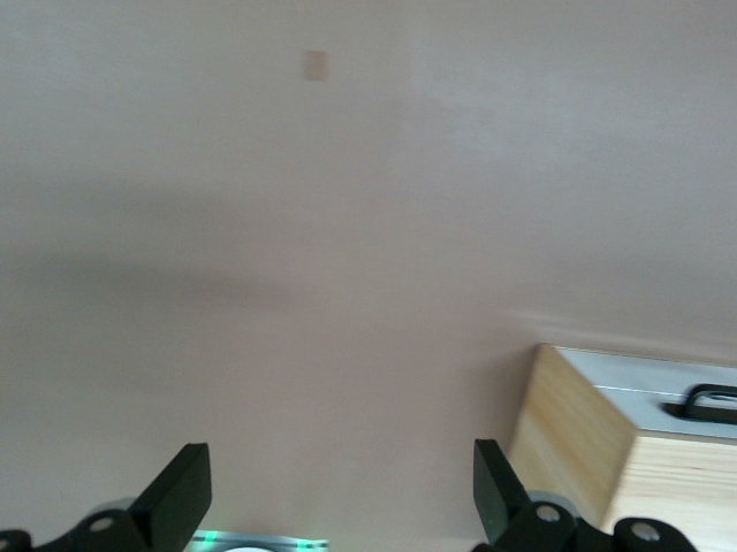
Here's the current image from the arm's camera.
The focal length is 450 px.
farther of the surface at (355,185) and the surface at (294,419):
The surface at (294,419).
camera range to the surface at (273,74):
18.8 inches.
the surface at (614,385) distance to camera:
19.4 inches.
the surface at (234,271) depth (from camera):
21.2 inches.
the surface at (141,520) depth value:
4.4 inches.
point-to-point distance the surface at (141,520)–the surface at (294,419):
20.0 inches.
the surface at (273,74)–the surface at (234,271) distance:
9.0 inches.
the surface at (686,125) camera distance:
20.5 inches.
